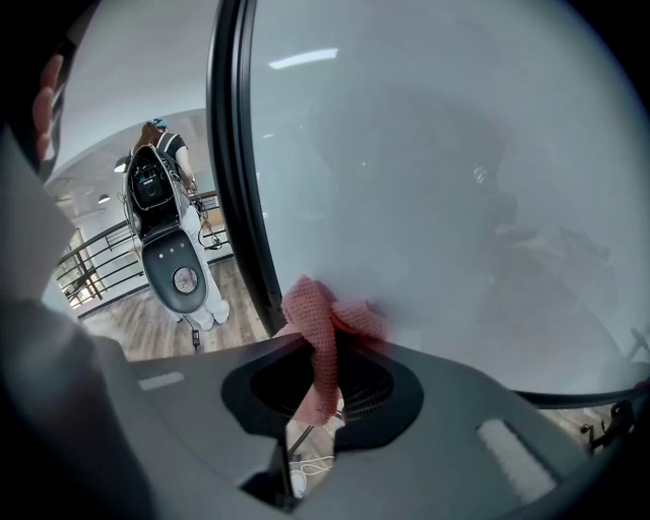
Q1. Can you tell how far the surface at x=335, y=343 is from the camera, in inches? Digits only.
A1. 4

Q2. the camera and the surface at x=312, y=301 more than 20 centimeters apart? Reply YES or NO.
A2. NO.

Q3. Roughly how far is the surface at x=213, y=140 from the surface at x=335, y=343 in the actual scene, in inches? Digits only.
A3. 7

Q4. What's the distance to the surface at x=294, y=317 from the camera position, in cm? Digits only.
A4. 9

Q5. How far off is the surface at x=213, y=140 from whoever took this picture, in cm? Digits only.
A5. 8

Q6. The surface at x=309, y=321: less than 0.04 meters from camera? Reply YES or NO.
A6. NO.

